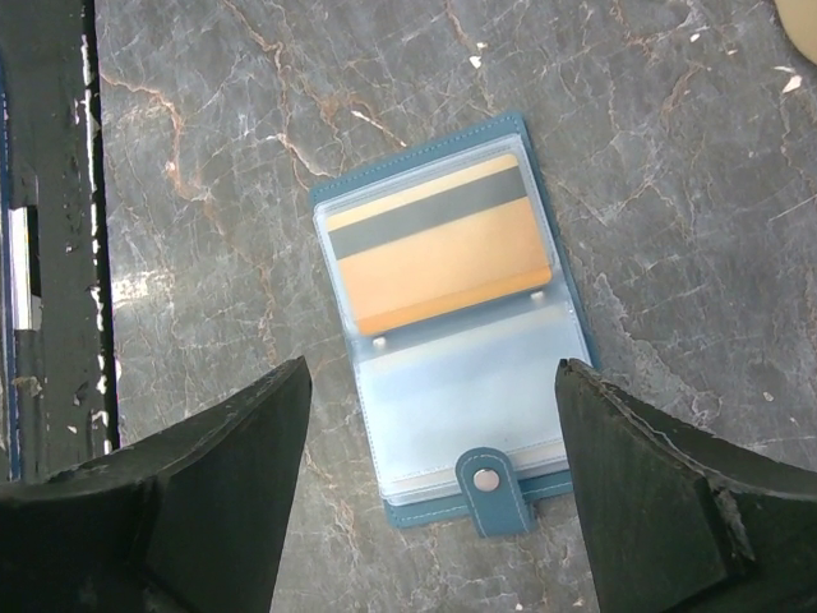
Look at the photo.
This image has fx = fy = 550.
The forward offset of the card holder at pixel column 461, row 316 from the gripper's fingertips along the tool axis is 60 millimeters.
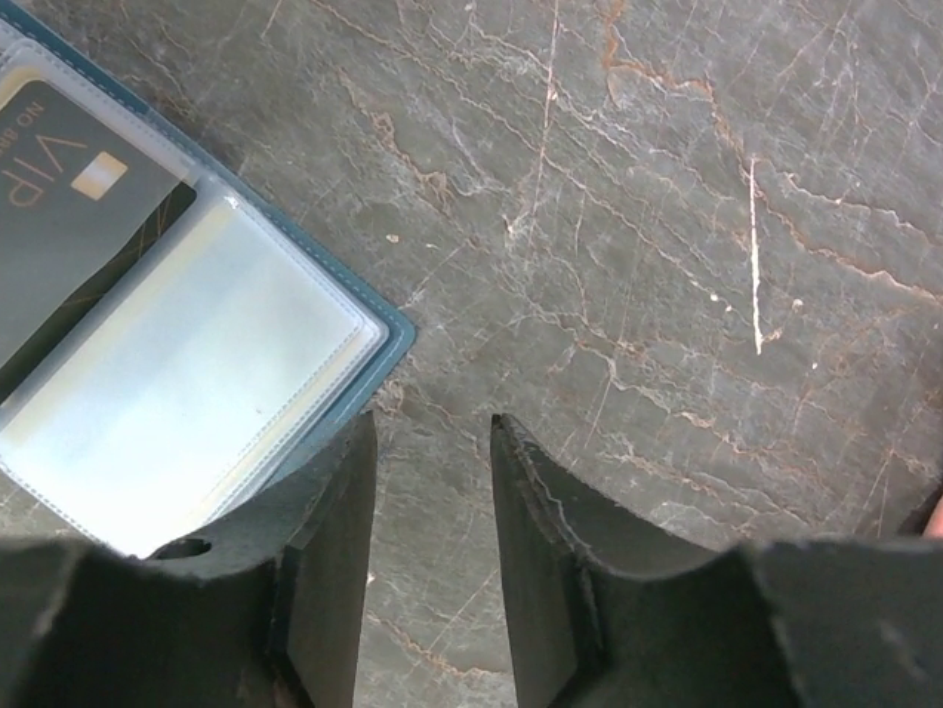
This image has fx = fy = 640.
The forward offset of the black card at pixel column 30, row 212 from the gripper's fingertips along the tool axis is 30 millimeters.
